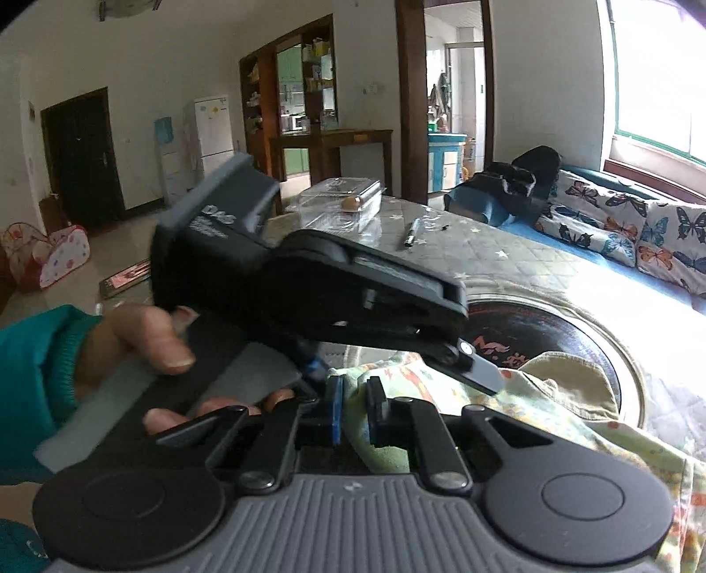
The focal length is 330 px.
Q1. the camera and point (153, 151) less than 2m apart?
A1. No

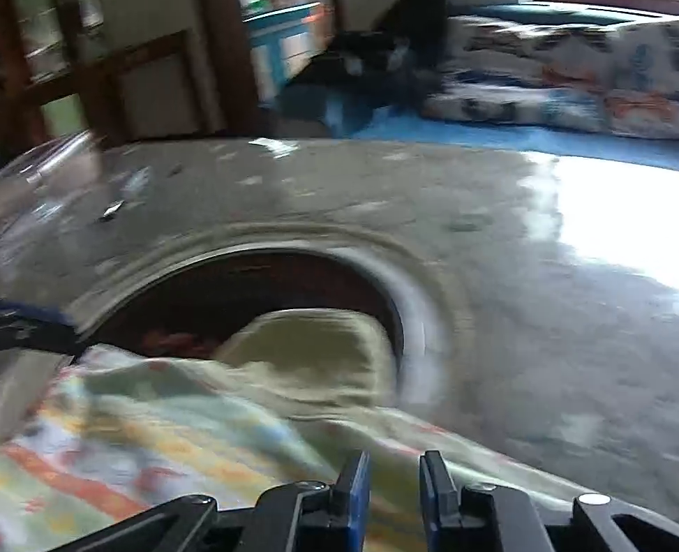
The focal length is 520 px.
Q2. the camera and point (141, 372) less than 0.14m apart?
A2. No

